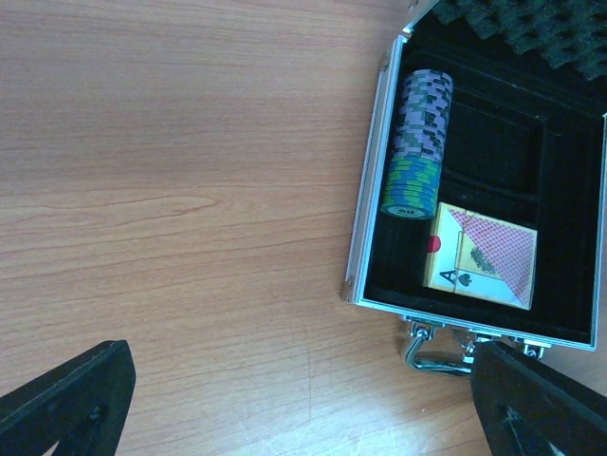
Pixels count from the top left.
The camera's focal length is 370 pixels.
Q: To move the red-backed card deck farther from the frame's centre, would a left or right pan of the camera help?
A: left
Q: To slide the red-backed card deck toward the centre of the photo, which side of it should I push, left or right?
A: right
